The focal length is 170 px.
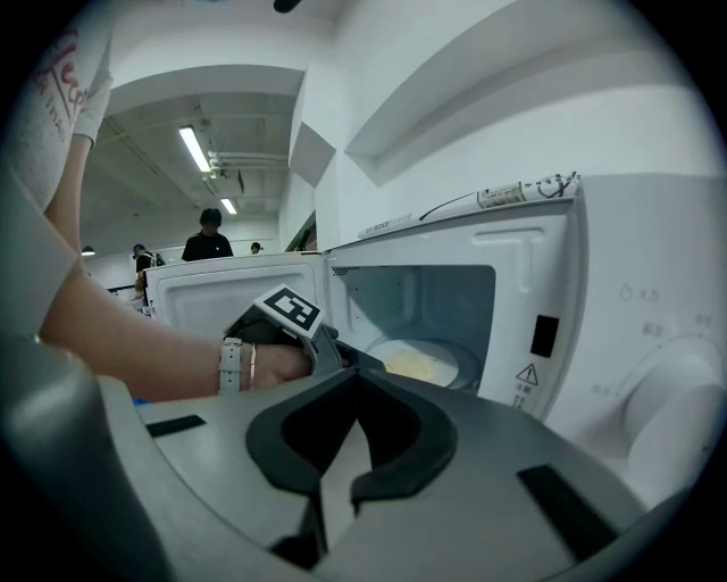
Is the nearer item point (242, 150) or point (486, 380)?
point (486, 380)

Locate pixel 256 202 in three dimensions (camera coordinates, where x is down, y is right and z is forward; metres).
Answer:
(-2.453, -3.044, 4.141)

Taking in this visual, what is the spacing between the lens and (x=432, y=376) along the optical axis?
0.235 metres

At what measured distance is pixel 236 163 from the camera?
2.143 m

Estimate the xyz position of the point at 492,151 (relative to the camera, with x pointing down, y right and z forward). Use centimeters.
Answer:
(-33.5, 31.7, 29.1)

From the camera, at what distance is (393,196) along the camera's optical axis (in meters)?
0.642

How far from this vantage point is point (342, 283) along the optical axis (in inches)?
13.51

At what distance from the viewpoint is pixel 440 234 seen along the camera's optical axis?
0.373 feet

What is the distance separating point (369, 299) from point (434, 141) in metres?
0.538

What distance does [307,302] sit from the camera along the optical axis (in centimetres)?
19.5

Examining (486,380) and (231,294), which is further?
(231,294)

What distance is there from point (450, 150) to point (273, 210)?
550.7cm

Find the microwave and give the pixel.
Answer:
(602, 331)

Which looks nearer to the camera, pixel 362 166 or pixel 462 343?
pixel 462 343

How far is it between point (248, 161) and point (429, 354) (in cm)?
362.8

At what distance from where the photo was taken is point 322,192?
2.769ft

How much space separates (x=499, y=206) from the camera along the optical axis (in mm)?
76

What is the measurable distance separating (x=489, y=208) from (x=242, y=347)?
209 millimetres
